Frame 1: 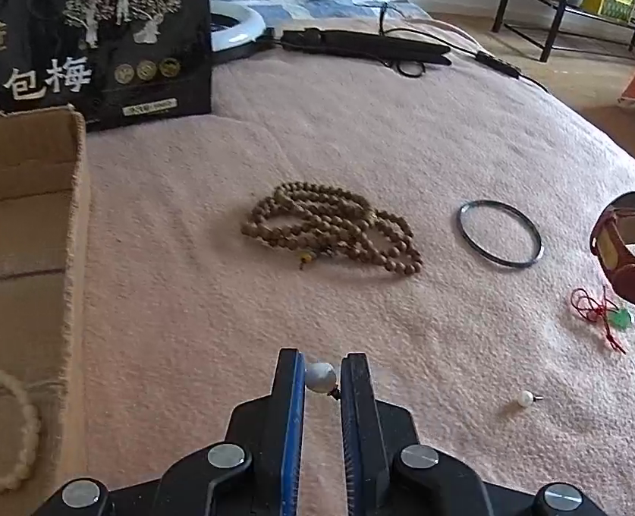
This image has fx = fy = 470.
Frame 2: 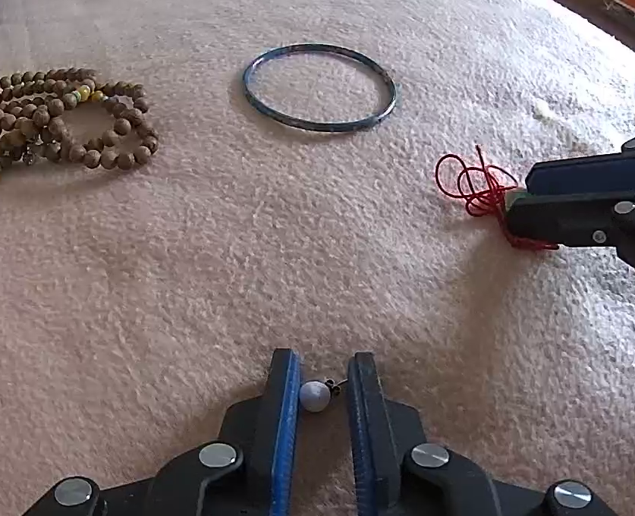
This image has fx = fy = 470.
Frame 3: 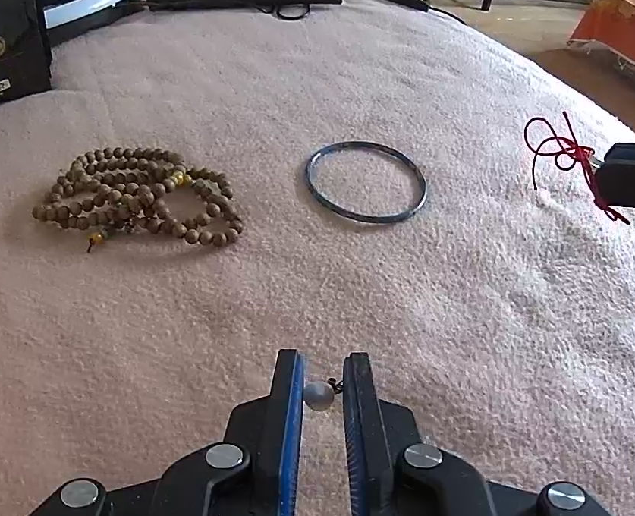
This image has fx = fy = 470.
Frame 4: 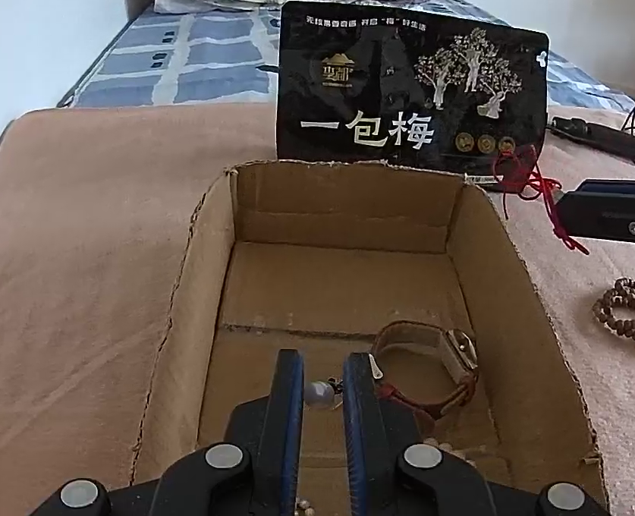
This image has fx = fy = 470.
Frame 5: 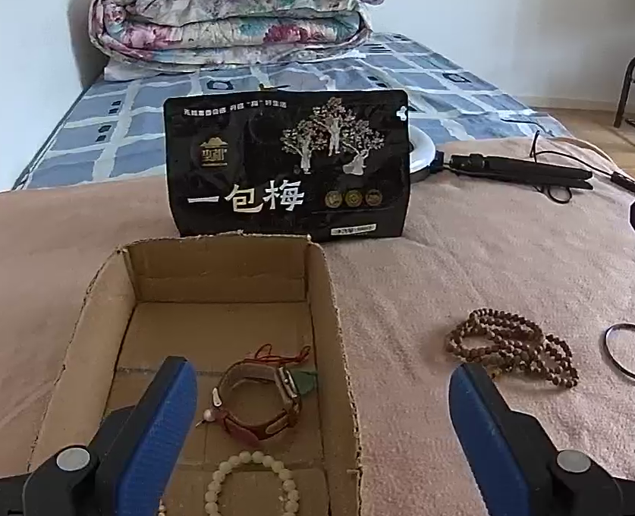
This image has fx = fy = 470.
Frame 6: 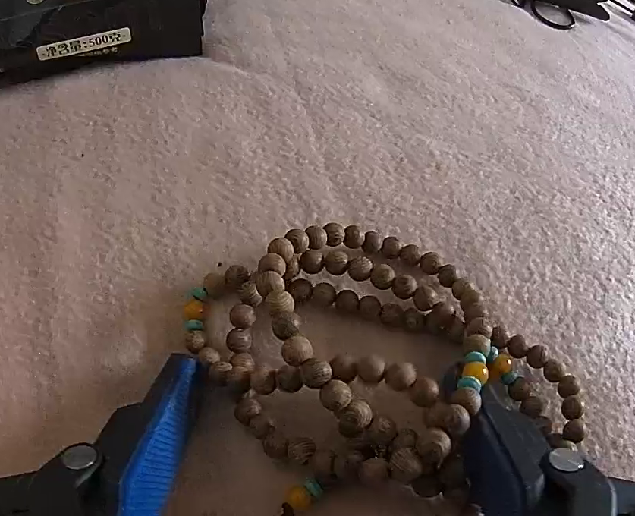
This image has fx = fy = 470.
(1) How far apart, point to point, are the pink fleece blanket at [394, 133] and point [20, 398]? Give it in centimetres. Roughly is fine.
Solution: roughly 16 cm
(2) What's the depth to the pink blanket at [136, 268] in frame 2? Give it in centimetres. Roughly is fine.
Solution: roughly 14 cm
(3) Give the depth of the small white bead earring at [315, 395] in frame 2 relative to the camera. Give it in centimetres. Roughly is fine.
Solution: roughly 12 cm
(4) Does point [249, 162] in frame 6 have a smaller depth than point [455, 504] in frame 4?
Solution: no
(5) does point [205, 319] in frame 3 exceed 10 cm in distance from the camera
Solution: yes
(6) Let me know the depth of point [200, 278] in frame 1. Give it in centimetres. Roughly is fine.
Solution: roughly 26 cm
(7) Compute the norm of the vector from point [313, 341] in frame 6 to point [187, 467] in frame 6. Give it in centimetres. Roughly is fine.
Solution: roughly 5 cm
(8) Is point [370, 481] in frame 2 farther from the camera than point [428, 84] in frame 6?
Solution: no
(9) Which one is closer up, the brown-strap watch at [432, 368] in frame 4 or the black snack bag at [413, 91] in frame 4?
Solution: the brown-strap watch
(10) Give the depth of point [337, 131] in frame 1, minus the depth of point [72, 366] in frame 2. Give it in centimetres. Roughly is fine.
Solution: 28 cm
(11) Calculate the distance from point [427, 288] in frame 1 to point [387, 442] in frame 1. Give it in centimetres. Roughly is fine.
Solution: roughly 20 cm
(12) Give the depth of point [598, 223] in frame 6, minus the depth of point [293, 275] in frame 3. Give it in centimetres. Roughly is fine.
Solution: -6 cm
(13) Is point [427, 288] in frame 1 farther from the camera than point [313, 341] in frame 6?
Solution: yes
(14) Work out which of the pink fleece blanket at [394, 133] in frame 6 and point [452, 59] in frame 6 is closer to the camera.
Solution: the pink fleece blanket at [394, 133] in frame 6
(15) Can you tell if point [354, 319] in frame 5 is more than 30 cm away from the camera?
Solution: yes
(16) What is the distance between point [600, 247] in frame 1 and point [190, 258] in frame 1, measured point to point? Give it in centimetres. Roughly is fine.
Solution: roughly 22 cm
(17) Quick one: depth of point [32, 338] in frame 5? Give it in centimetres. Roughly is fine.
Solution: roughly 35 cm
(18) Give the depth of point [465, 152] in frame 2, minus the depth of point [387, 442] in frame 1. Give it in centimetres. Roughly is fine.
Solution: 10 cm
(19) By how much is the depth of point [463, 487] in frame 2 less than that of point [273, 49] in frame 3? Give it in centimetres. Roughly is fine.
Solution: 31 cm
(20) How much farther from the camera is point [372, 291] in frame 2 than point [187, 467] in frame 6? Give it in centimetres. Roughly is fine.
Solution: 4 cm
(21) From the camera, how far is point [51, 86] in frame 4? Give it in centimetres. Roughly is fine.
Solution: roughly 54 cm
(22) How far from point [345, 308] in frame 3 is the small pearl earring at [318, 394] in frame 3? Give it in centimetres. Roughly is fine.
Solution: roughly 4 cm
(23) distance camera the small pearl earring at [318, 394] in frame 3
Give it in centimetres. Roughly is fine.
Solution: roughly 17 cm
